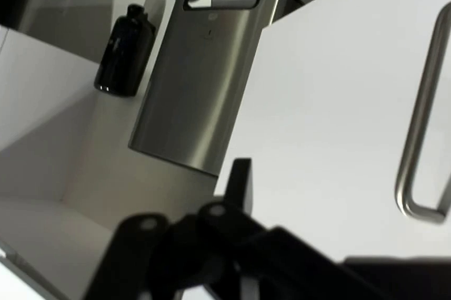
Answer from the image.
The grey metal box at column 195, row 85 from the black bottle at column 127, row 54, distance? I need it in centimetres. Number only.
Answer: 52.6
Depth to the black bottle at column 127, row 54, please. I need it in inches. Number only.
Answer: 47.9
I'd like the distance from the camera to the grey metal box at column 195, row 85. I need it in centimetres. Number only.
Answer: 81.4
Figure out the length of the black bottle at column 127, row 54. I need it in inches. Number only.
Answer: 12.0
